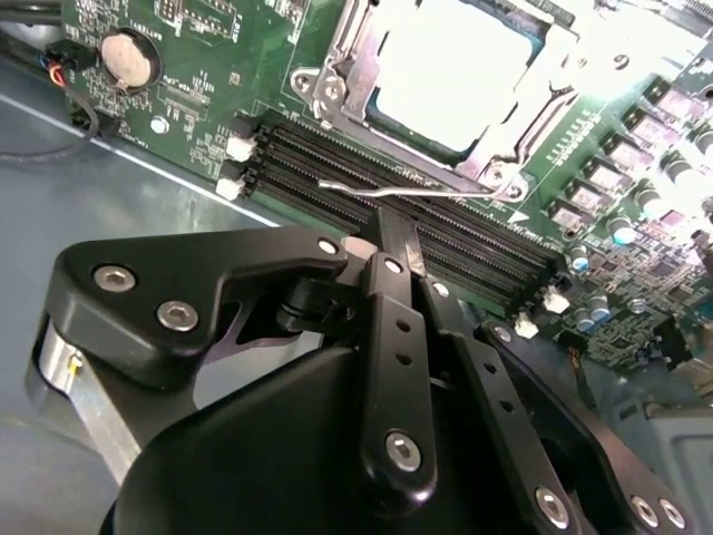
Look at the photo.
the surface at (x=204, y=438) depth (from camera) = 6.0 centimetres
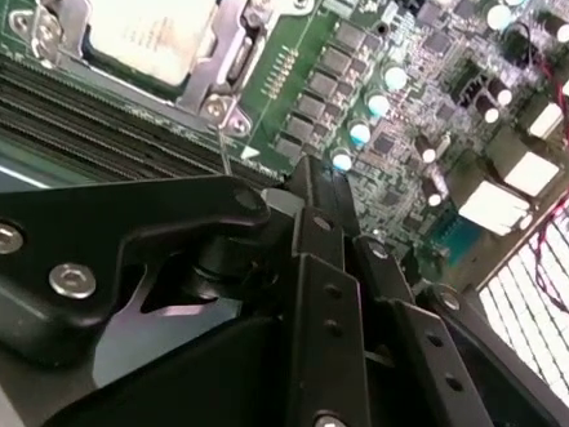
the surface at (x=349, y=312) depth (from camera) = 9.1 centimetres
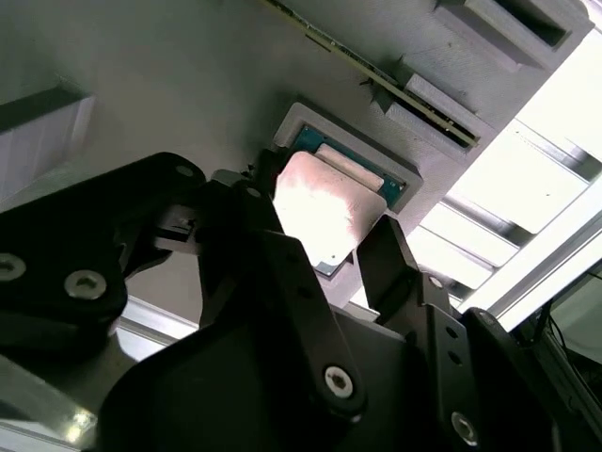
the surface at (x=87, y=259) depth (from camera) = 7.0 centimetres
